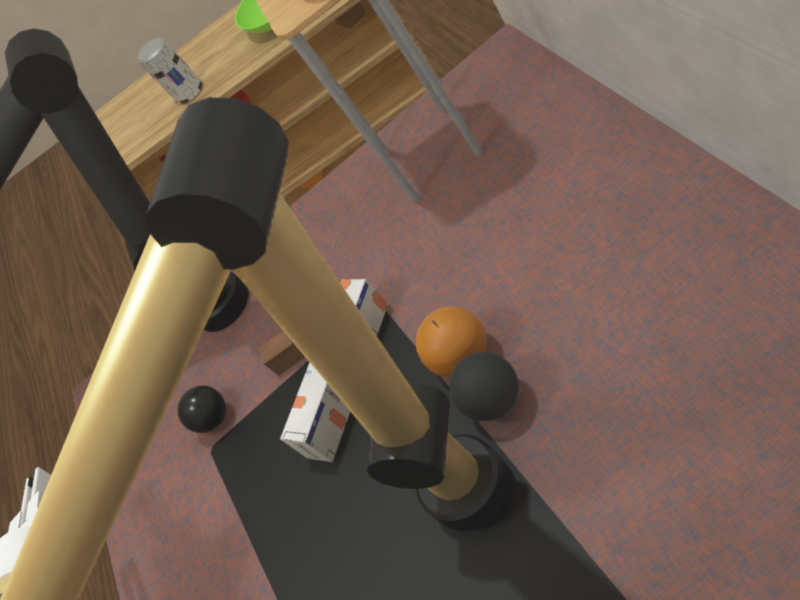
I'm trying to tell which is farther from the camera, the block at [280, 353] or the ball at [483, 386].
In this photo, of the block at [280, 353] and the ball at [483, 386], the more distant one is the block.

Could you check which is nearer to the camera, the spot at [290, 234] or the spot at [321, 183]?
Of the spot at [290, 234] and the spot at [321, 183], the one in front from the camera's view is the spot at [290, 234].

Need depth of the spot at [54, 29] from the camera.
The z-distance from the camera to the spot at [54, 29] is 320.8 cm.

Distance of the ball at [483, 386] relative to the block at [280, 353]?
Straight-line distance, the block at [280, 353] to the ball at [483, 386]: 29.8 cm.

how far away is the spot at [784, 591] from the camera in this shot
The distance between the lens and the spot at [784, 591] is 62.0 cm.

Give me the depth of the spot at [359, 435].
The estimated depth of the spot at [359, 435] from the camera is 89.4 cm.

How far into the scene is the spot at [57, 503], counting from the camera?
The camera sees the spot at [57, 503] at a depth of 52.7 cm.

